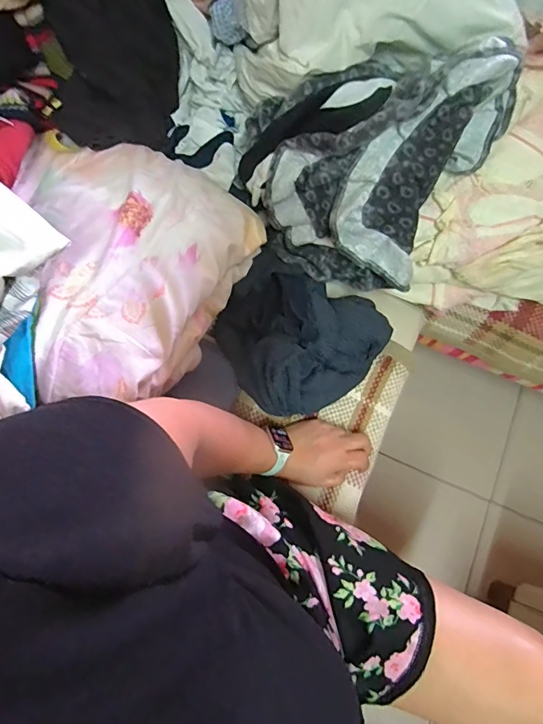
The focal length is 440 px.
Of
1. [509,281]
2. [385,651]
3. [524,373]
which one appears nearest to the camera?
[385,651]

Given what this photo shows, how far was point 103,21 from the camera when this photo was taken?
22.59 inches

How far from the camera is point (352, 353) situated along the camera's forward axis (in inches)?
24.47

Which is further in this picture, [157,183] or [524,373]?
[524,373]

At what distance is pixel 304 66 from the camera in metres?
0.533

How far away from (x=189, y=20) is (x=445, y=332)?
0.649 meters

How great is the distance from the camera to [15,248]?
36.5 cm

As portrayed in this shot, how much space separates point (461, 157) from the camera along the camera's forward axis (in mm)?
562

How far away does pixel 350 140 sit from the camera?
0.517 meters

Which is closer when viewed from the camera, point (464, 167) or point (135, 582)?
point (135, 582)

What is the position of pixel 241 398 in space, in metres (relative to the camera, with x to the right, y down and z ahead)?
(-0.045, 0.055, 0.658)

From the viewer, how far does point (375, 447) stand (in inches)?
25.66

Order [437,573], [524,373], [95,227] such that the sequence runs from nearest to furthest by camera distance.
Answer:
[95,227]
[524,373]
[437,573]

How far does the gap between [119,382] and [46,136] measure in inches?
14.09

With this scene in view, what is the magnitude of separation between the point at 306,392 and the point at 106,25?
56.0 centimetres

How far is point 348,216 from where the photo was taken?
1.790ft

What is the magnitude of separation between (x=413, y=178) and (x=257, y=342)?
281mm

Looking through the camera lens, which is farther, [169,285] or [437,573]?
[437,573]

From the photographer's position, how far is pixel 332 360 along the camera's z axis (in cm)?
62.0

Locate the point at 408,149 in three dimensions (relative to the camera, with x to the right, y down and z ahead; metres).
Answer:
(0.161, -0.249, 0.513)

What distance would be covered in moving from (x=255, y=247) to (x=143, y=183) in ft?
0.527

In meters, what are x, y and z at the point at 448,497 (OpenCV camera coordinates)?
(0.390, 0.299, 0.965)

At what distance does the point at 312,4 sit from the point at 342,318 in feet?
1.205
